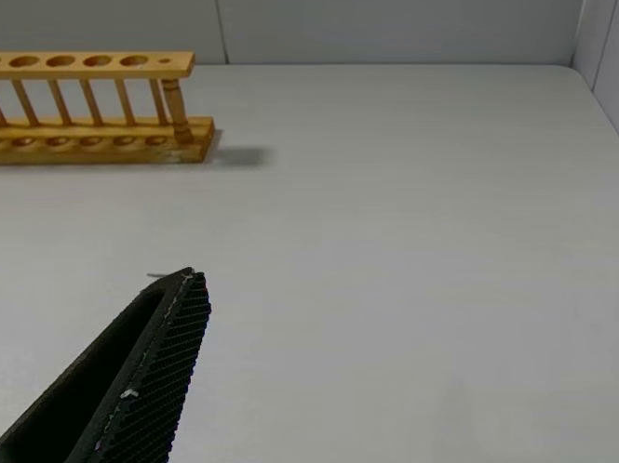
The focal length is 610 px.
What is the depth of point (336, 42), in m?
0.74
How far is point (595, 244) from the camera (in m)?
0.49
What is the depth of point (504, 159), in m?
0.60
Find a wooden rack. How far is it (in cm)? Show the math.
Location: (6, 138)
Opposite edges: (0, 53), (0, 164)
Size in pixels = 164 − 53 = 111 px
Actual size ≈ 9.2 cm
Depth = focal length × actual size ÷ size in pixels = 610 × 9.2 ÷ 111 = 50.6 cm
